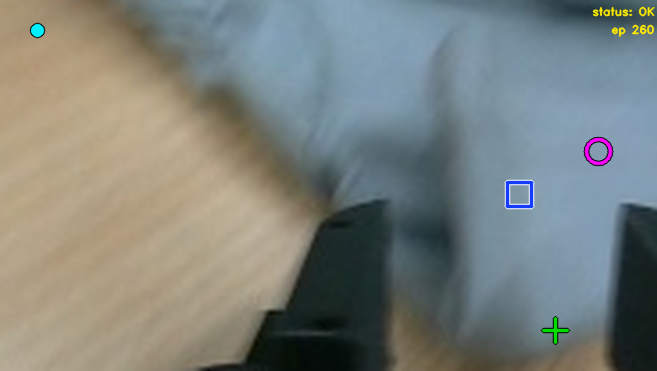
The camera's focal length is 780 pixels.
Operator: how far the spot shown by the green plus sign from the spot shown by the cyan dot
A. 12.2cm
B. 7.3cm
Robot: A.
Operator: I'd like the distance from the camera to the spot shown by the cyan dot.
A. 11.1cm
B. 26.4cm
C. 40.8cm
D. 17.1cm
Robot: D.
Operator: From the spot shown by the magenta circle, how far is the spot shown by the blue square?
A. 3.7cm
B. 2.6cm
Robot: B.
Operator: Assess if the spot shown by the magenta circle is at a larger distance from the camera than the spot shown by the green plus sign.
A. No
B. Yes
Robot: B.
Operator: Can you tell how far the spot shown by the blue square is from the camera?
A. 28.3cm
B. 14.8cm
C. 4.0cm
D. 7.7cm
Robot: B.
